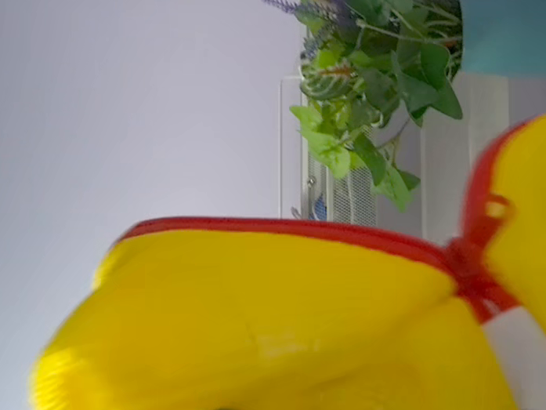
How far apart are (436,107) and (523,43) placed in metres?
0.13

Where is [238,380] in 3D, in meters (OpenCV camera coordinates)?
(-0.006, 0.033, 0.116)

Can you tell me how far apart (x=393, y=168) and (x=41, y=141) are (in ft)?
1.84

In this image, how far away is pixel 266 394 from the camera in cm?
11.5

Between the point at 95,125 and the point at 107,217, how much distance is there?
0.13m

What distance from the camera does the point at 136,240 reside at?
14.3 centimetres

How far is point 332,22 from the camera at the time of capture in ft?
1.55

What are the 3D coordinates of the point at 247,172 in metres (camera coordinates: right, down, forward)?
(-0.030, -0.048, 0.792)

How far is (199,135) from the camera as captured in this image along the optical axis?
802mm

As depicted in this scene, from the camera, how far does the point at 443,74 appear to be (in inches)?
15.34

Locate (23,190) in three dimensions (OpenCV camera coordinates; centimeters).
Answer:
(-35.5, -2.7, 85.3)

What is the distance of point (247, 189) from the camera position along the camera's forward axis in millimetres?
793

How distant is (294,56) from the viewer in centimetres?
76.9

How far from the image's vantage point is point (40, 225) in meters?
0.85

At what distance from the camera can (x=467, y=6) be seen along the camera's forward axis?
45.9 centimetres
